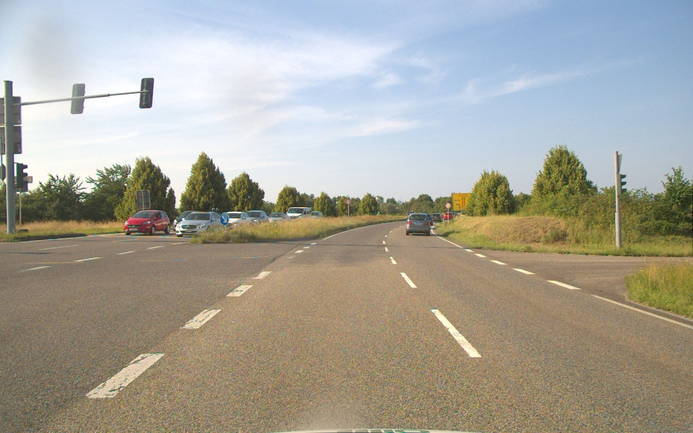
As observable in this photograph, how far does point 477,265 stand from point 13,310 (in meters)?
13.1

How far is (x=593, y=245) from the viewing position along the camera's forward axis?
87.8 feet

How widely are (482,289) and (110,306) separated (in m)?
7.18

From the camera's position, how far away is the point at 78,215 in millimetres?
71205

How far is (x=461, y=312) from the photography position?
9.29 metres

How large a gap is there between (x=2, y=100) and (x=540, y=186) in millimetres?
36451

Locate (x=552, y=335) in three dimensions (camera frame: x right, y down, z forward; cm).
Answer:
(260, 152, 757)

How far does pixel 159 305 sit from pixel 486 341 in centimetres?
534

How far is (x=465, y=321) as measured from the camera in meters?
8.32

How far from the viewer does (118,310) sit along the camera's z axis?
355 inches

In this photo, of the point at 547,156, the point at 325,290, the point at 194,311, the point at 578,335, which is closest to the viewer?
the point at 578,335

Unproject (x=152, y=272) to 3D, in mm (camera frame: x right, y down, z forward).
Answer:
(-5019, 1425, 14620)

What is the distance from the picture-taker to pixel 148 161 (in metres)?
67.7

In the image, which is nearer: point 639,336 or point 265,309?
point 639,336

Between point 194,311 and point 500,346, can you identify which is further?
point 194,311

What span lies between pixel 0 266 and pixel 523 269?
570 inches

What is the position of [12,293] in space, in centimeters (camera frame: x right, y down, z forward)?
(-626, 142, 1072)

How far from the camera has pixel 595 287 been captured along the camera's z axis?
13014 millimetres

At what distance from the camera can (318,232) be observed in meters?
38.2

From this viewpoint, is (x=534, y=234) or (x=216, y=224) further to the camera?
(x=534, y=234)

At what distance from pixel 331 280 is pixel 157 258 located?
314 inches

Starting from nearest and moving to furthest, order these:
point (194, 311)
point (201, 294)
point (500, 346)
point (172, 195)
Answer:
point (500, 346), point (194, 311), point (201, 294), point (172, 195)

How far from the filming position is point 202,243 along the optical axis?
87.3ft
